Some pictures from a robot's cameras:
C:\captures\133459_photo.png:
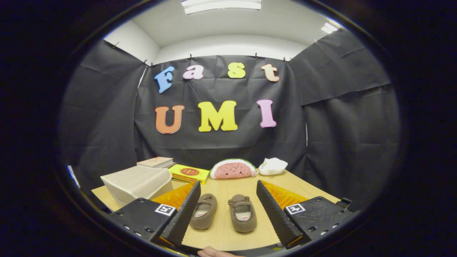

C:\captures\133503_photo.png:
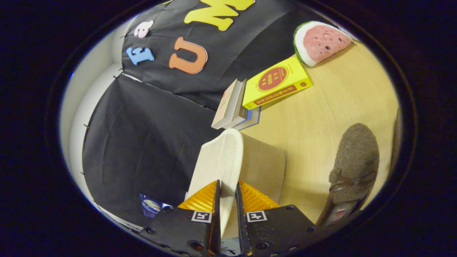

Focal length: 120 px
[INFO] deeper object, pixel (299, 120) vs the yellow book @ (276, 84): the yellow book @ (276, 84)
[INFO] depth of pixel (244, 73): 27 in
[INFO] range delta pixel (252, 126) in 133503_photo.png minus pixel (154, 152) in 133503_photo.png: -17 in
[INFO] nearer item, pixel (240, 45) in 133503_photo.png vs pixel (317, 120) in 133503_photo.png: pixel (317, 120) in 133503_photo.png
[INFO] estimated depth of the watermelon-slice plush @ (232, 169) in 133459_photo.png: 27 in
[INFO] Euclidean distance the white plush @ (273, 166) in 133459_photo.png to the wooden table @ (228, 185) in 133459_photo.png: 12 in
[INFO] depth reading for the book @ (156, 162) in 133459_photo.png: 25 in
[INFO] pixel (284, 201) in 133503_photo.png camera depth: 7 in
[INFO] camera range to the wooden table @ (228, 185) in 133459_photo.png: 24 in
